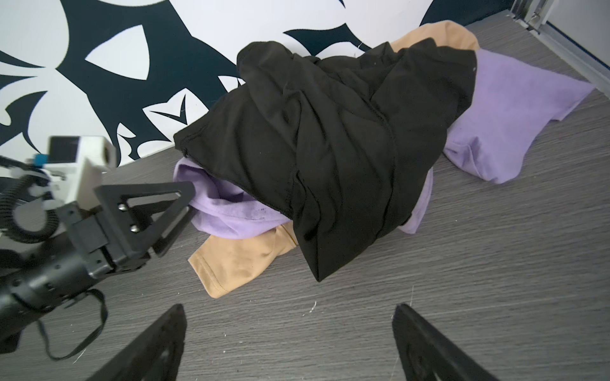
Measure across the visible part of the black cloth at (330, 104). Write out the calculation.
Real size ≈ 24.4 cm
Opposite edges: (264, 42), (421, 190)
Apparent size = √((421 - 264)² + (190 - 42)²) = 216 px
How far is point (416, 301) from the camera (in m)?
0.195
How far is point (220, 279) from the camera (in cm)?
25.9
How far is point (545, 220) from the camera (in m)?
0.189
